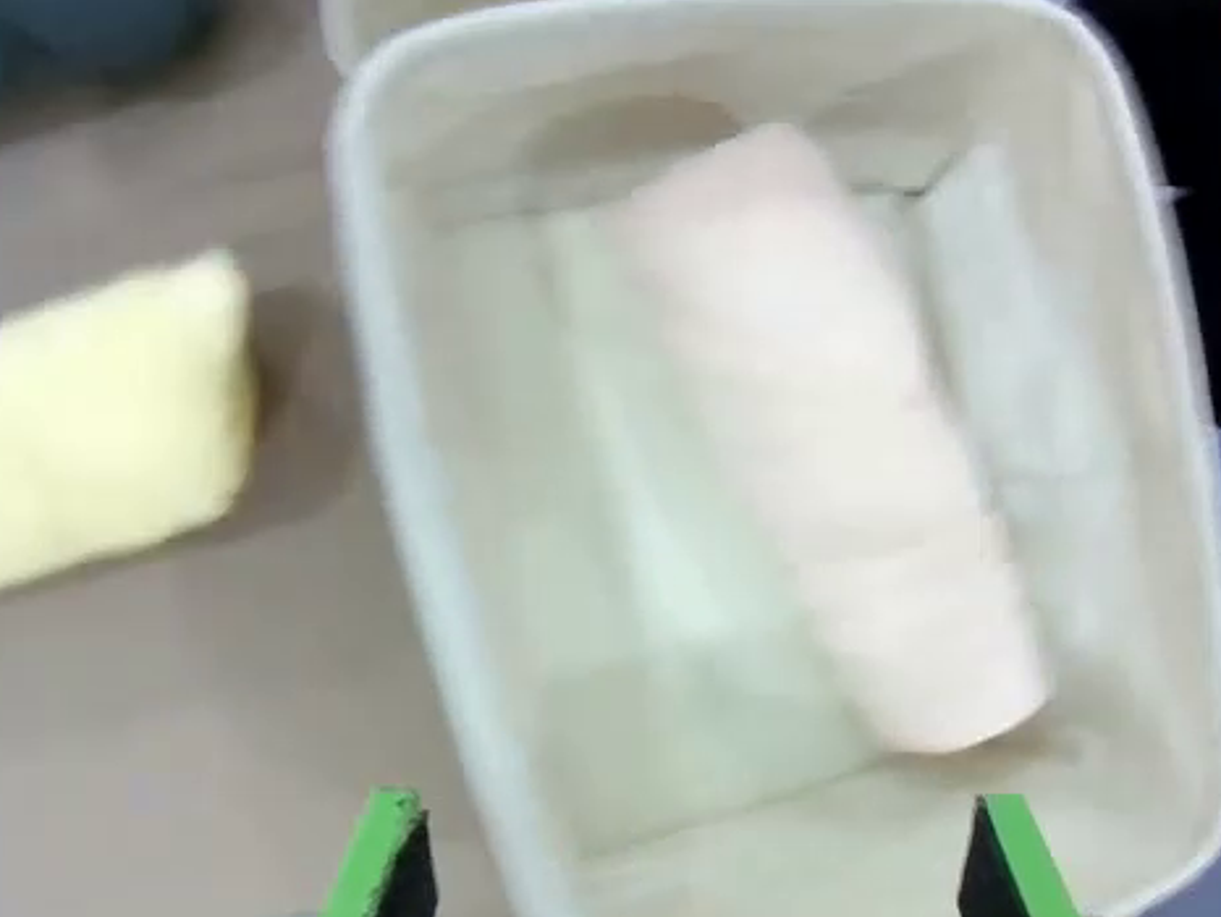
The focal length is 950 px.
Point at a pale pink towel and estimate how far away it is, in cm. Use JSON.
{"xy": [795, 334], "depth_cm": 27.4}
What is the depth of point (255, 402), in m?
0.292
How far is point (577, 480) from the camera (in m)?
0.330
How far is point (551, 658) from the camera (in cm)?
33.5
